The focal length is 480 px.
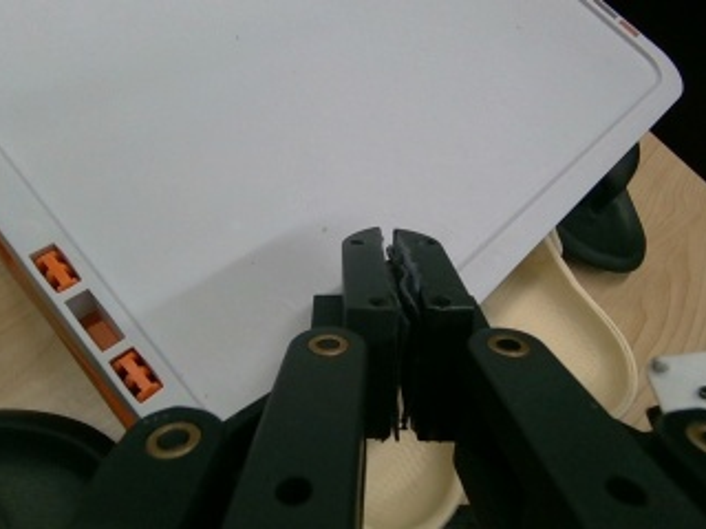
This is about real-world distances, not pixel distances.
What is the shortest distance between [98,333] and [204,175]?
0.143 ft

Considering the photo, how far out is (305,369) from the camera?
6.6 centimetres

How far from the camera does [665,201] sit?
1.490ft

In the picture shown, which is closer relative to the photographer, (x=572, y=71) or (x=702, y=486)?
(x=702, y=486)

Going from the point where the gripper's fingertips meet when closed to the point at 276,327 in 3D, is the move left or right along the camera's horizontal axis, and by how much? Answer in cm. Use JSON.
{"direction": "left", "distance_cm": 2.3}

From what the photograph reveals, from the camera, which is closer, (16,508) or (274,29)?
(274,29)

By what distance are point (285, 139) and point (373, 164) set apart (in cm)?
2.5

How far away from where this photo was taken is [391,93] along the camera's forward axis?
14.5 cm

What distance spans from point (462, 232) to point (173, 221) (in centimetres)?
7.3

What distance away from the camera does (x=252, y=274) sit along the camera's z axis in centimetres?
10.5

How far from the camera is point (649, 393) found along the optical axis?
0.342 m

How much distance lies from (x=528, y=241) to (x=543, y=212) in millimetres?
14

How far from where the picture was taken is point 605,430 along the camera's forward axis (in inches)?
2.17

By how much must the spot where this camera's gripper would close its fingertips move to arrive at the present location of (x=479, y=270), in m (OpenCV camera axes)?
(0.024, -0.005, 0.006)

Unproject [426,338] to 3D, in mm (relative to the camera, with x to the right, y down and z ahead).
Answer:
(12, 12, 78)

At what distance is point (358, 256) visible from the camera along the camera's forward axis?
0.302ft

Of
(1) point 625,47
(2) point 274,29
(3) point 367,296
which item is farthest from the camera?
(1) point 625,47

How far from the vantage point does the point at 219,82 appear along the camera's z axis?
12.6 cm

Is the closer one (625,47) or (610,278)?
(625,47)

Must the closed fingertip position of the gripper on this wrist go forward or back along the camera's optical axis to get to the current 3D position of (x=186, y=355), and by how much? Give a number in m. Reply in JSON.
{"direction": "back", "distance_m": 0.021}

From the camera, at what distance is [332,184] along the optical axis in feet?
0.404

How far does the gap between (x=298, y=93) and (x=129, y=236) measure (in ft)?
0.207

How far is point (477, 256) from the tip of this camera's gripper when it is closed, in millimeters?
29

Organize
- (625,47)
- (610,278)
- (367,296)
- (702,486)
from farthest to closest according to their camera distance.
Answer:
(610,278) > (625,47) > (367,296) > (702,486)

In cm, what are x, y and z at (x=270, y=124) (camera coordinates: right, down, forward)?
(-2.2, -3.7, 12.5)

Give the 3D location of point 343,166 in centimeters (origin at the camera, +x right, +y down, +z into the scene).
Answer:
(-0.3, -2.6, 12.7)
